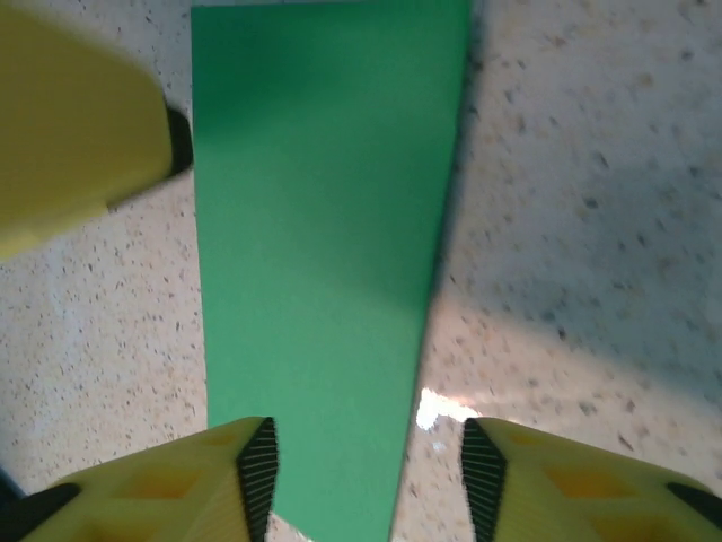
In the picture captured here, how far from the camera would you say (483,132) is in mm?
123

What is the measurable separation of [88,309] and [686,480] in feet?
0.869

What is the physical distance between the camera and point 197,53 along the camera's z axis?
0.540 feet

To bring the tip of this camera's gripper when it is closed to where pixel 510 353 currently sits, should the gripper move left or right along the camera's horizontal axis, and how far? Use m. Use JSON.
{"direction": "right", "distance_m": 0.041}

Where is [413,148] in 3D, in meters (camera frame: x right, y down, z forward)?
(0.015, -0.038, 0.132)

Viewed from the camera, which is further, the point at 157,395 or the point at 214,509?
the point at 157,395

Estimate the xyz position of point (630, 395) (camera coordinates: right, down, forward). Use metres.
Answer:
(0.069, 0.031, 0.113)

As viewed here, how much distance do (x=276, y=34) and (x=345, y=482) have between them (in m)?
0.160

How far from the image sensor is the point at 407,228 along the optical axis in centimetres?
13.7

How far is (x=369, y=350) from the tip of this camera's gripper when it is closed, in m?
0.058

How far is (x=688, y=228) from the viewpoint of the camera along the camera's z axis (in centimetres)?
10.2

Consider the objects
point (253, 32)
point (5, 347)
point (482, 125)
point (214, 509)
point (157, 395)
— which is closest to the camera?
point (214, 509)

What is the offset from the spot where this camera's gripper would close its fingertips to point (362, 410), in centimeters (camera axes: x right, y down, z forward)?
(-0.1, 1.3, 6.2)

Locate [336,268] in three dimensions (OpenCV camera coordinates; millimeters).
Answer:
(-9, -3, 152)

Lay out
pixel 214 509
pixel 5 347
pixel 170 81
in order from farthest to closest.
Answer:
pixel 5 347 → pixel 170 81 → pixel 214 509

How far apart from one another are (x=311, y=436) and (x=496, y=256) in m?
0.098

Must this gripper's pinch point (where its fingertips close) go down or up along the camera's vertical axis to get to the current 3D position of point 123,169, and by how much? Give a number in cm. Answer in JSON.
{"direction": "up", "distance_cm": 4.8}

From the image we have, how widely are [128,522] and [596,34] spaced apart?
13.6cm

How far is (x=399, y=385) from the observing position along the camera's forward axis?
0.146 meters

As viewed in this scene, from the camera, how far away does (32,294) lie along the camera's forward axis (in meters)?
0.271

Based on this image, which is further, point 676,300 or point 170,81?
point 170,81

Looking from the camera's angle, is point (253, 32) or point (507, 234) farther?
point (253, 32)

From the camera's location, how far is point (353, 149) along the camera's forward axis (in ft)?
0.466

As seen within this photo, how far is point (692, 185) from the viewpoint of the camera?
0.331 ft

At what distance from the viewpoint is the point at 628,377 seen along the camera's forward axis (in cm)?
11.2

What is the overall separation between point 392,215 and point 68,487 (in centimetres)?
10.5

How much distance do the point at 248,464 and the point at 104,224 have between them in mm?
190
